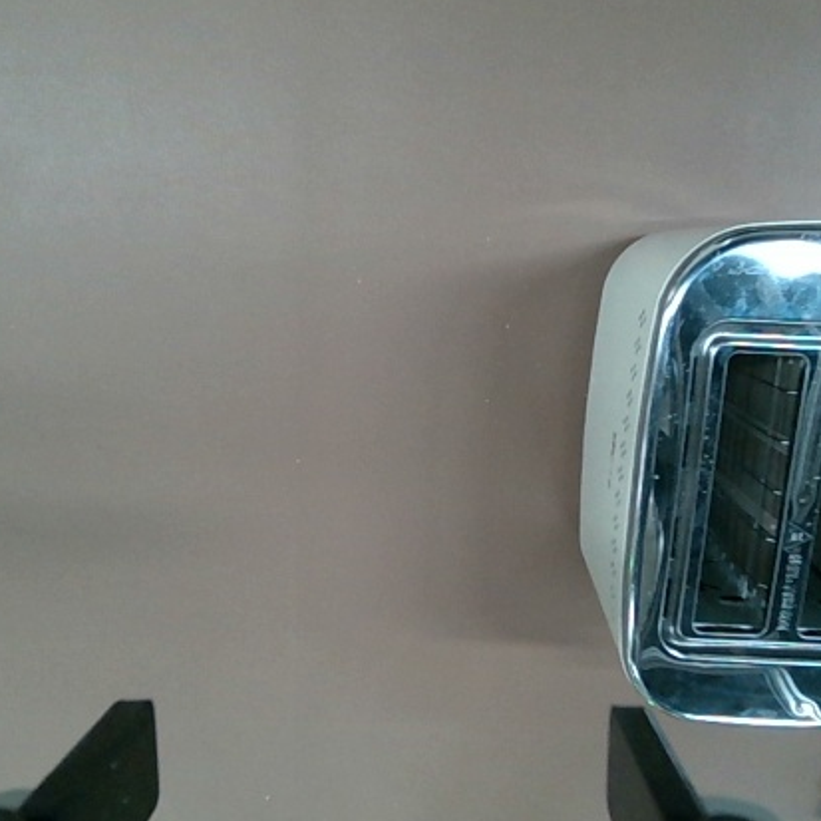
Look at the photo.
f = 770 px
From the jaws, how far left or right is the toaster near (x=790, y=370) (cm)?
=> 17.6 centimetres to the right
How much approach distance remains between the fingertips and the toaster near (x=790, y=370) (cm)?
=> 20.2 centimetres
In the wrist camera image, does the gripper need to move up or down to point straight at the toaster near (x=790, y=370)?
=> up
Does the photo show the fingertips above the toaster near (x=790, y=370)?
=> no
